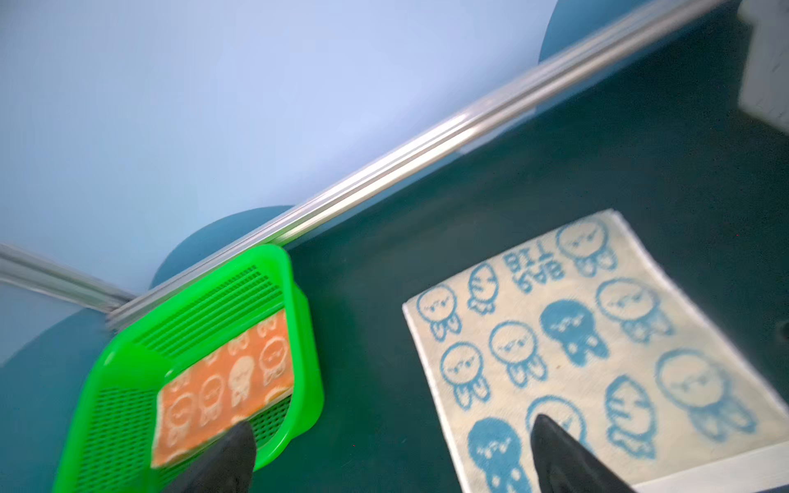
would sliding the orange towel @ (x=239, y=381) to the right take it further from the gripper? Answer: No.
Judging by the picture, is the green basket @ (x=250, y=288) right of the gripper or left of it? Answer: Left.
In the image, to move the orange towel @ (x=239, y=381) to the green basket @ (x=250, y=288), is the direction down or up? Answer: Up.
